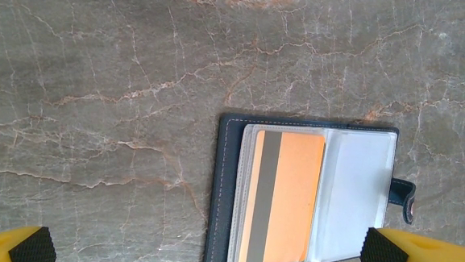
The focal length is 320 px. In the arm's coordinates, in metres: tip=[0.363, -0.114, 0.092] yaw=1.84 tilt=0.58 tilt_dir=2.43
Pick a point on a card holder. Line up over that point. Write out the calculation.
Card holder: pixel (233, 123)
Going straight down, the gripper lands at: (135, 173)
Gap right in the picture ≈ 0.057 m
Gap up in the picture ≈ 0.023 m
Picture right, in the arm's axes = (cos(yaw), sin(yaw)) = (cos(1.84), sin(1.84)) = (-0.266, 0.964)
Picture up, in the arm's axes = (-sin(yaw), cos(yaw)) = (-0.964, -0.266)
Move = gap right × picture right + gap up × picture up = 0.057 × (-0.266, 0.964) + 0.023 × (-0.964, -0.266) = (-0.037, 0.049) m
New position = tip + move = (0.363, -0.114) + (-0.037, 0.049) = (0.326, -0.065) m
Distance to move = √((-0.037)² + 0.049²) = 0.061 m
Lined up to begin with (within 0.02 m)? 0.061 ≥ 0.02, so no
